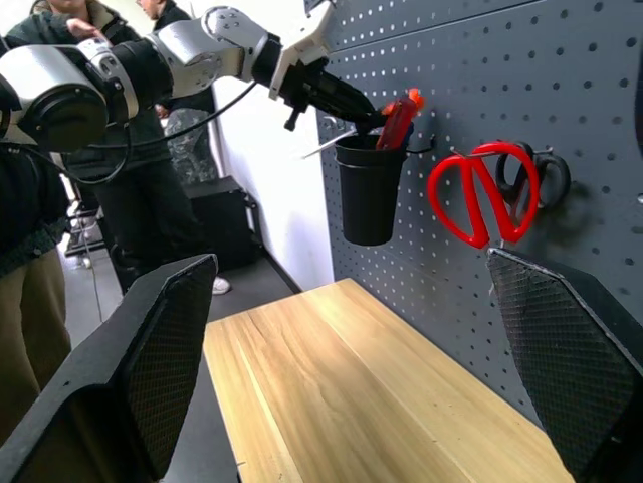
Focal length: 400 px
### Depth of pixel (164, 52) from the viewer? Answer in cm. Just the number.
35.8

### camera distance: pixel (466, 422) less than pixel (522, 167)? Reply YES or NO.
NO

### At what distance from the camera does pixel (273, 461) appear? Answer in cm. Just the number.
40.4

